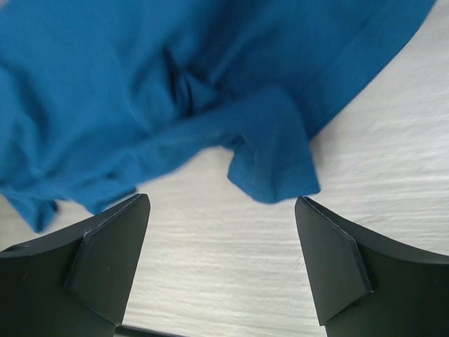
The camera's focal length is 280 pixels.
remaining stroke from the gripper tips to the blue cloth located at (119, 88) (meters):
0.103
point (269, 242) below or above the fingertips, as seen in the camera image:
below
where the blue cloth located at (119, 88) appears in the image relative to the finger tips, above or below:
above
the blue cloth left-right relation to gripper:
left
